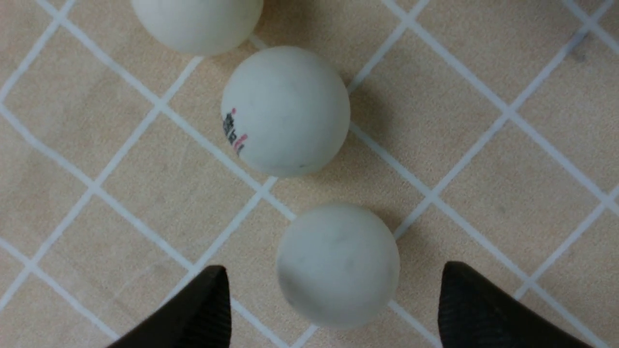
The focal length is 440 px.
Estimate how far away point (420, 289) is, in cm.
16.2
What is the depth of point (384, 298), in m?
0.132
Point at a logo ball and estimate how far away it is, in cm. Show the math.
Pixel: (285, 111)
Edge pixels: (278, 46), (293, 176)
Apparent size = sqrt((293 - 278)^2 + (176 - 46)^2) = 131 px
Real size: about 3.8 cm
Depth = focal length * real size / apparent size = 440 * 3.8 / 131 = 12.8 cm
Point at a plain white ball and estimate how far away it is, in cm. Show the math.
Pixel: (338, 263)
Edge pixels: (329, 327), (346, 203)
Apparent size = sqrt((346 - 329)^2 + (327 - 203)^2) = 125 px
Real size: about 3.8 cm
Depth = focal length * real size / apparent size = 440 * 3.8 / 125 = 13.4 cm
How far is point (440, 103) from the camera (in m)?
0.154
